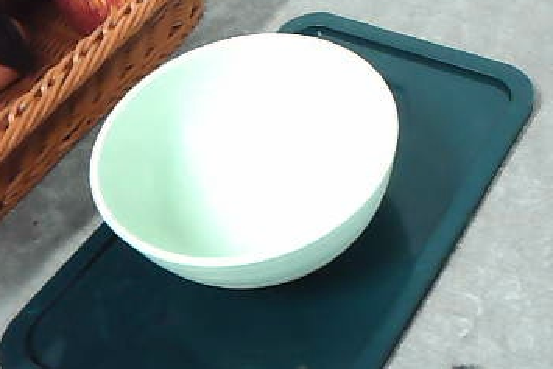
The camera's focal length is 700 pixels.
For the tray at (150, 357) to end up at the bowl at (239, 164), does it shift right or left?
A: left
B: right
B
Would you say the bowl at (239, 164) is wider than 300mm?
A: No
B: Yes
A
To put the bowl at (239, 164) at the tray at (150, 357), which way in the frame must it move? Select up or down.
A: up
B: down
B
